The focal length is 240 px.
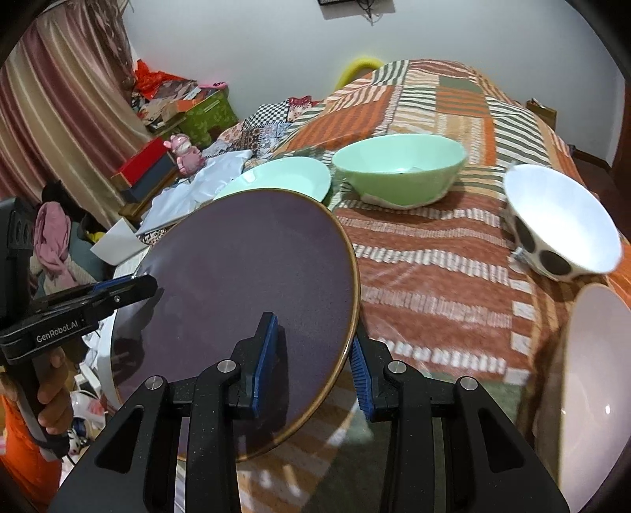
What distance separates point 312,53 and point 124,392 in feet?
5.55

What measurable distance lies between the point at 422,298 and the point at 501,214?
13.7 cm

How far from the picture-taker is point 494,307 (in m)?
0.13

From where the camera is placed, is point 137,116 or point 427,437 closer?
point 427,437

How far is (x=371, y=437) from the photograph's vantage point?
11.4 cm

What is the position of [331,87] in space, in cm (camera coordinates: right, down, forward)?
(14.8, -112.3, 127.6)

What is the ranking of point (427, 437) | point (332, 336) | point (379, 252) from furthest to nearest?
point (379, 252), point (332, 336), point (427, 437)

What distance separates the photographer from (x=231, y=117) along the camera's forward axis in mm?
1511

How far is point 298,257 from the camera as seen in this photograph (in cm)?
13.9

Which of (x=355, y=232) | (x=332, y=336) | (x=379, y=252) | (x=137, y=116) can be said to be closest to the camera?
(x=332, y=336)

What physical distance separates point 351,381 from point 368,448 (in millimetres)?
47

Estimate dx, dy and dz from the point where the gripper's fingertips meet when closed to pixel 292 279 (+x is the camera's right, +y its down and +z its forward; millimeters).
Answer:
(-10, -27, 4)

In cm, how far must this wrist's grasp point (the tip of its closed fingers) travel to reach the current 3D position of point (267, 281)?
3.7

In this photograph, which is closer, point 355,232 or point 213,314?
point 213,314

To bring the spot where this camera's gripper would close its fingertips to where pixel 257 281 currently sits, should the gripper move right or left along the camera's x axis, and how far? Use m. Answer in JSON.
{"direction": "left", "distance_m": 0.032}

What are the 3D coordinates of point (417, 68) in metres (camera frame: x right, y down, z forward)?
(0.291, -0.518, 0.447)

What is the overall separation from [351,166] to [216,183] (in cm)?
53.1

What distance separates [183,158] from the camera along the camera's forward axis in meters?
0.89

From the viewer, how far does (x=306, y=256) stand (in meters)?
0.14

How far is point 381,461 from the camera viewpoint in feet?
0.33

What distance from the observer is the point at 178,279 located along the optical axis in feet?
0.56

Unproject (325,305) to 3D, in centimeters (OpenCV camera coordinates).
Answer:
(0.8, 2.0, 11.4)

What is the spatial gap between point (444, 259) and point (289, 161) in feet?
0.90

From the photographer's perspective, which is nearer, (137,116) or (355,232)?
(355,232)

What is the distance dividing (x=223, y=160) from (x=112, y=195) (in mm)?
1020

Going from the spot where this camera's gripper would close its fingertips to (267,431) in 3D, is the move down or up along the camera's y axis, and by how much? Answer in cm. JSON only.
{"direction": "down", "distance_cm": 3.5}

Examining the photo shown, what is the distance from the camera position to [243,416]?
0.07 m
